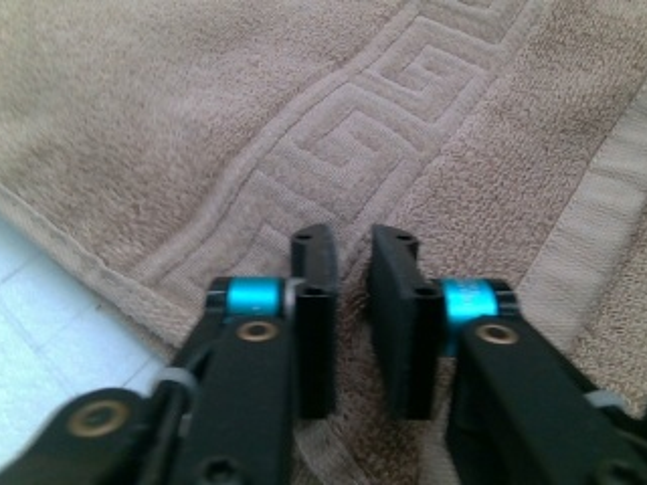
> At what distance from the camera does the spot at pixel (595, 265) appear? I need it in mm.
approx. 105 millimeters
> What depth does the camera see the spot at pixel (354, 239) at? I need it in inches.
approx. 4.3 inches
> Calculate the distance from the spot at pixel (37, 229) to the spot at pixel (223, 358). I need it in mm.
approx. 75 millimeters
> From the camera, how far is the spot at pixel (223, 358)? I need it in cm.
approx. 6.2 centimeters
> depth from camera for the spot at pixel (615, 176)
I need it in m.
approx. 0.128 meters
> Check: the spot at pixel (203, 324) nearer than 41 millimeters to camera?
no
